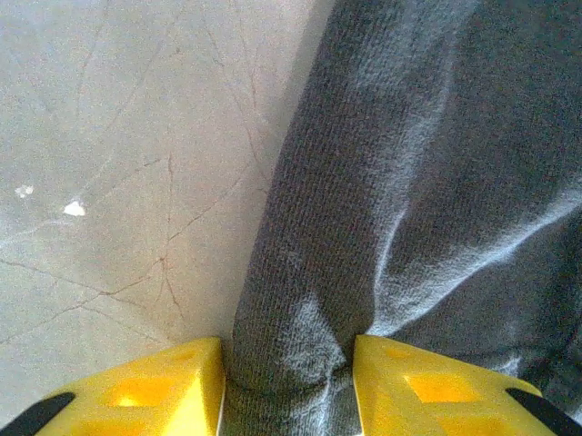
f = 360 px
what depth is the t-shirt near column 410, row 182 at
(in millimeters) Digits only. 80
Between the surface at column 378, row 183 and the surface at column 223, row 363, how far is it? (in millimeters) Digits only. 59
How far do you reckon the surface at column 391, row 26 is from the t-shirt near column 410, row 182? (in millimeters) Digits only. 32
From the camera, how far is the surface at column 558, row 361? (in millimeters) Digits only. 105
